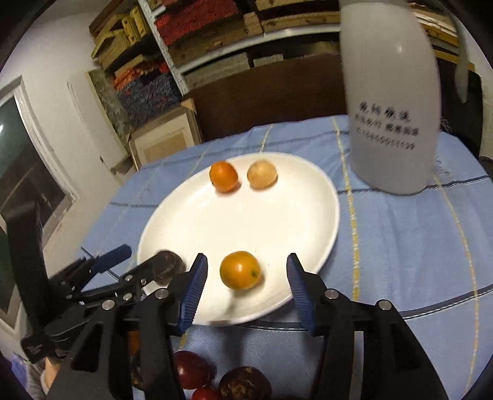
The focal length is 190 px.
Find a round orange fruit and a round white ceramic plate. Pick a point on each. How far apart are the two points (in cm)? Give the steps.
Round orange fruit: pixel (240, 271), depth ≈ 15.8 cm
Round white ceramic plate: pixel (293, 215), depth ≈ 22.2 cm
Difference across the image ≈ 7.6 cm
Depth difference = 22.2 - 15.8 = 6.4 cm
Distance = √(difference across the image² + depth difference²) = √(7.6² + 6.4²) = 9.9 cm
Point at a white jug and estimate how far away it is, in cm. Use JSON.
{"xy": [382, 139], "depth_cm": 16.3}
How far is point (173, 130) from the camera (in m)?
1.041
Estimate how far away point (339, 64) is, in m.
0.629
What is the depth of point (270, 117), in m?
0.917
